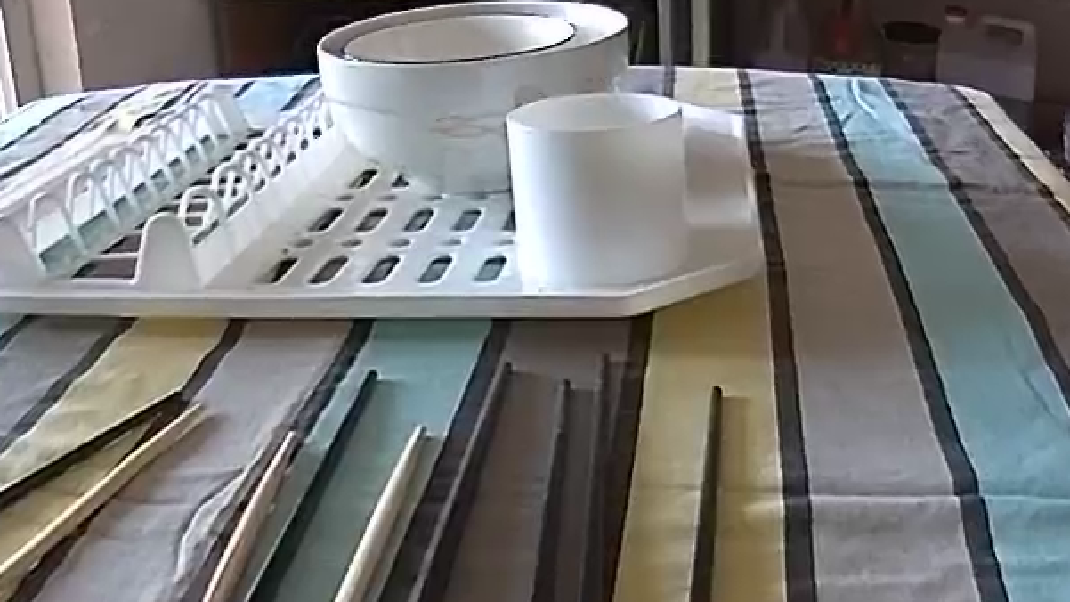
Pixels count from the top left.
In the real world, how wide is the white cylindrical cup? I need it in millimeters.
roughly 64 millimeters
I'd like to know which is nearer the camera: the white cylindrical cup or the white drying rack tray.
the white cylindrical cup
